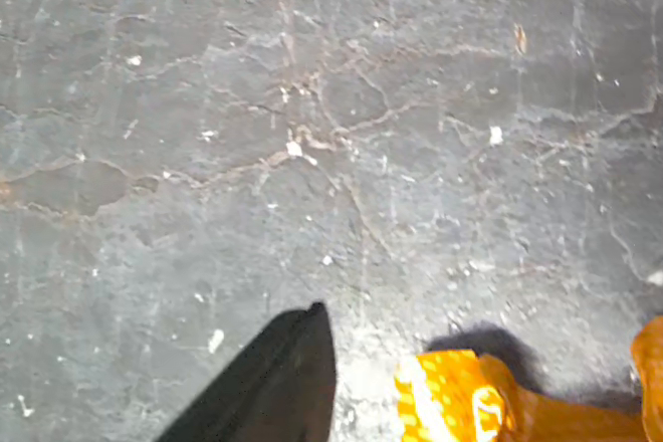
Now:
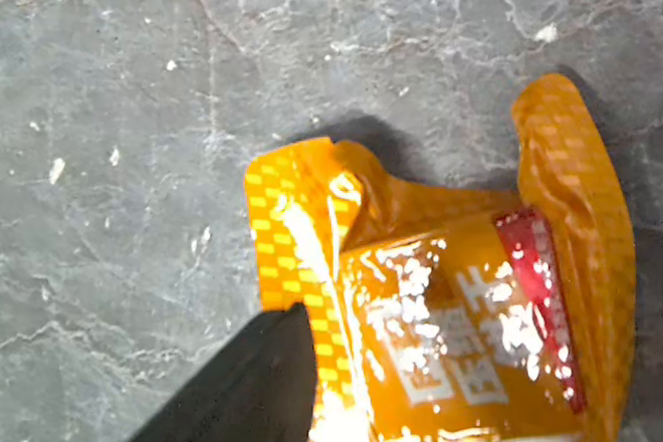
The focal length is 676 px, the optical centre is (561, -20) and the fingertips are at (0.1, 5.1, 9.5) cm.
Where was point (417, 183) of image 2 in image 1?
[542, 395]
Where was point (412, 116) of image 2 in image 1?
[538, 334]
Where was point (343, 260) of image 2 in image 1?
out of view
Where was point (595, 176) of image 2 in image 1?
out of view
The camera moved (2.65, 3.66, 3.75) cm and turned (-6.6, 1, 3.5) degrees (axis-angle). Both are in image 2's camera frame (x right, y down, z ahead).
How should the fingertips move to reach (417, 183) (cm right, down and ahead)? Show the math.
In image 1: (542, 395)
Lens distortion: small
Without the rotation = (542, 395) rotated by (6.6, -1, -3.5) degrees = (553, 295)
Shift in x = 553 - 417 = 136 px
Pixels from centre = 553 - 561 = -8 px
Depth = (focal length · move right - pixels from centre · move ahead) / shift = (676 · 2.65 - (-8) · 3.75) / 136 = (1791.4 - (-30)) / 136 = 1821.4 / 136 = 13.4 cm
Right of the camera ≈ -2.9 cm
Down from the camera ≈ 3.8 cm
From the fingertips = (right, down, depth) - fingertips = (-2.9, 3.8, 13.4) - (0.1, 5.1, 9.5) = (-3.0, -1.3, 3.9) cm
Between the fingers? no
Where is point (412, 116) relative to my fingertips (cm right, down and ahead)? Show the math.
In image 1: (538, 334)
Lens distortion: small
Without the rotation = (538, 334) rotated by (6.6, -1, -3.5) degrees = (546, 241)
Shift in x = 546 - 412 = 134 px
Pixels from centre = 546 - 561 = -15 px
Depth = (focal length · move right - pixels from centre · move ahead) / shift = (676 · 2.65 - (-15) · 3.75) / 134 = (1791.4 - (-56.25)) / 134 = 1847.65 / 134 = 13.8 cm
Right of the camera ≈ -3.0 cm
Down from the camera ≈ 2.6 cm
From the fingertips = (right, down, depth) - fingertips = (-3.0, 2.6, 13.8) - (0.1, 5.1, 9.5) = (-3.1, -2.5, 4.3) cm
Between the fingers? no
